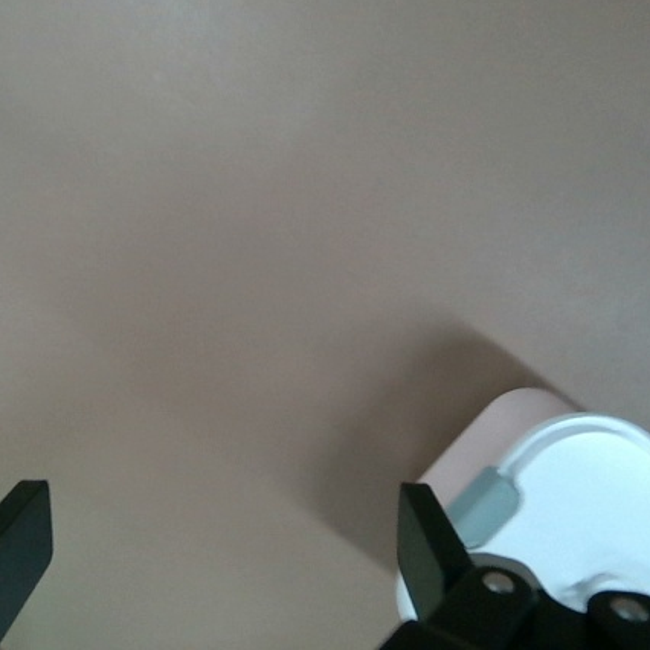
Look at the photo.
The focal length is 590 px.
Checking: how far is the box at pixel (598, 507) from my camera right now?
around 43.6 cm
Determine the left-right offset of the box at pixel (598, 507) from the fingertips.
26.1 cm right
